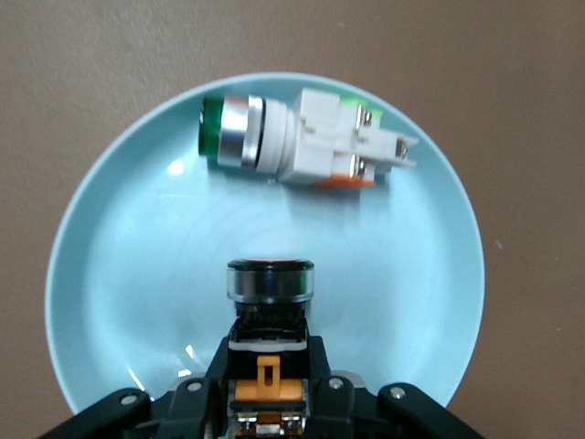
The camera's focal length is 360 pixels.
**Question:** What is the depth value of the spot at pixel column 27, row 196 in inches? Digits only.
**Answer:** 5.6

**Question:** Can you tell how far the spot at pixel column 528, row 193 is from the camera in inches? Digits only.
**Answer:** 7.7

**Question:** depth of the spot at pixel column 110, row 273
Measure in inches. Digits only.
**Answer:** 5.7

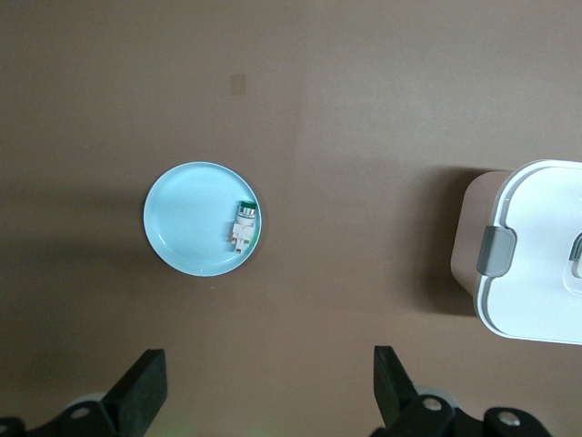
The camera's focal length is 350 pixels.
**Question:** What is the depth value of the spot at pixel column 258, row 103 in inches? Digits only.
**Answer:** 21.2

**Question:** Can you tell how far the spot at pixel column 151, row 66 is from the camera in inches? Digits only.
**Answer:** 20.6

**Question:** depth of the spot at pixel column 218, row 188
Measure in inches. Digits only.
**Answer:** 22.1

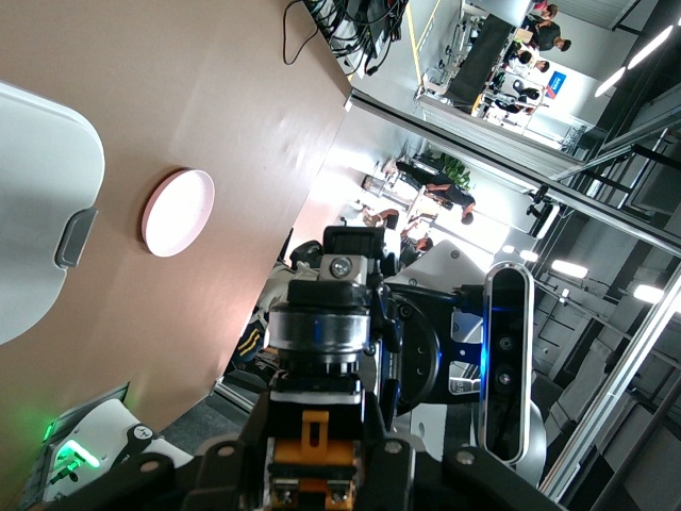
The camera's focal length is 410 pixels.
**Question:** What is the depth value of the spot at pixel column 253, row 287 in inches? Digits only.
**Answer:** 57.0

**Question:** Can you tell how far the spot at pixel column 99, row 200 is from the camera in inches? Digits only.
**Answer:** 24.5

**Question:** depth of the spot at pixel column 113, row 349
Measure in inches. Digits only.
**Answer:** 33.0

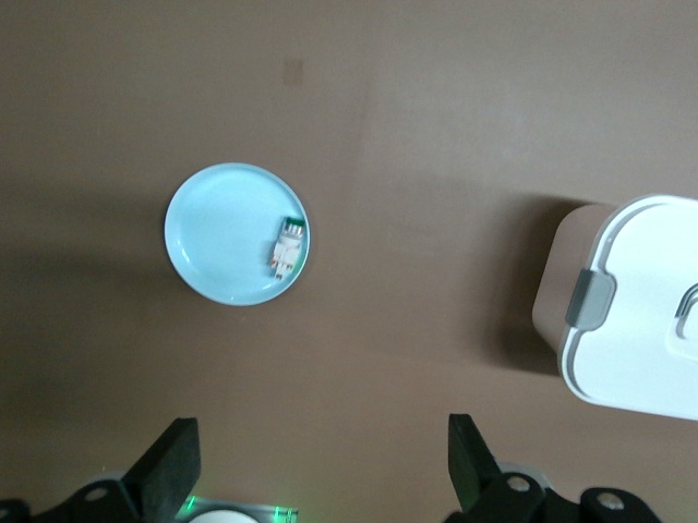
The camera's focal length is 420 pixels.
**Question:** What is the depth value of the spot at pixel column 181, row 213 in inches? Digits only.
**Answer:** 21.4

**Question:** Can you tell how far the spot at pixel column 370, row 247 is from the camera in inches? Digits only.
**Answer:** 22.5

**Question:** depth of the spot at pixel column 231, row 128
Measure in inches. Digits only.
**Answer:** 20.7

